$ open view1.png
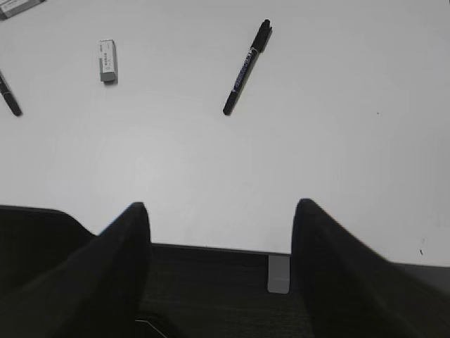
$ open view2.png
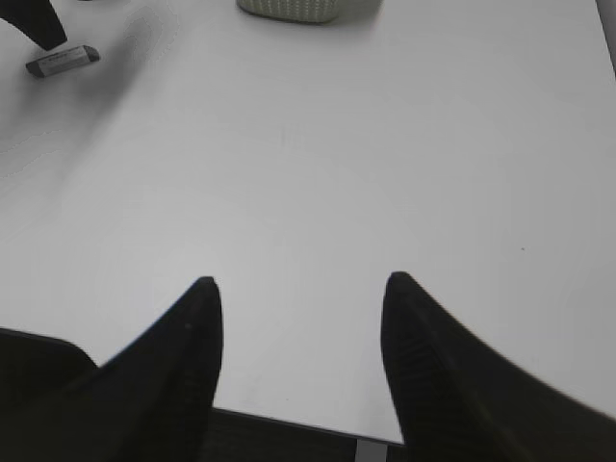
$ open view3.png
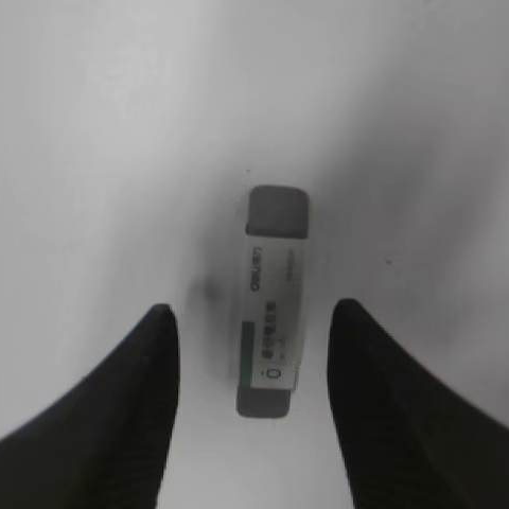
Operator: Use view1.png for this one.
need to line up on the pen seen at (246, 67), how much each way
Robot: right 0.032 m, up 0.004 m
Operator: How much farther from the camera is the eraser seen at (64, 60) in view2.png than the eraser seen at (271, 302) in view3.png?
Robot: 0.313 m
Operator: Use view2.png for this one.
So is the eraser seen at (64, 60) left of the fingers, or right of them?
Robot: left
